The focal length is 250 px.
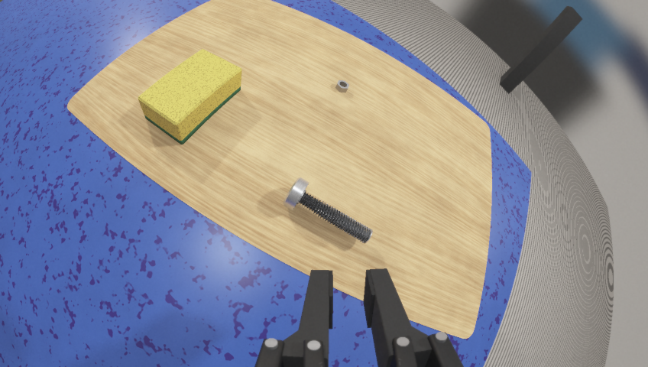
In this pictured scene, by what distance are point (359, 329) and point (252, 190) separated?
0.167 metres

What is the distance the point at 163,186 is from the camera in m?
0.211

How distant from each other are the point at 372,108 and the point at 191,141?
236 mm

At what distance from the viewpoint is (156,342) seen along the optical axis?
0.152 m

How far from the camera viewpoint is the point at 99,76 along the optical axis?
23.5cm

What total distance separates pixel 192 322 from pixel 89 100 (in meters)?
0.297

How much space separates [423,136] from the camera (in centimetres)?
34.6

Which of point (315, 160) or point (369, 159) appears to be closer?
point (315, 160)

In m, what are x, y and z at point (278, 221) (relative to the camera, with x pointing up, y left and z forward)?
(-0.035, 0.042, 0.233)

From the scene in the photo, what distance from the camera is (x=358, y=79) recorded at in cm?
36.0

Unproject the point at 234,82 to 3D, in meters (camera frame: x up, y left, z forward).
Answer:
(0.113, 0.101, 0.260)

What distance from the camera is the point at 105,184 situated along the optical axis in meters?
0.191

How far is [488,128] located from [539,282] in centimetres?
174.0

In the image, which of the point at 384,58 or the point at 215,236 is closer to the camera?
the point at 215,236

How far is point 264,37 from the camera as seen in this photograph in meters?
0.347

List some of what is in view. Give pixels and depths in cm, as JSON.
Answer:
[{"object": "bolt", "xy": [325, 211], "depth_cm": 22.8}, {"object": "nut", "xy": [341, 86], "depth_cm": 32.7}, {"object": "sponge", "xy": [190, 94], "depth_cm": 22.3}]

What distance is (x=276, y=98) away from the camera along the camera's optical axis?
29.7 cm

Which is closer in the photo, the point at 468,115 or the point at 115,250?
the point at 115,250
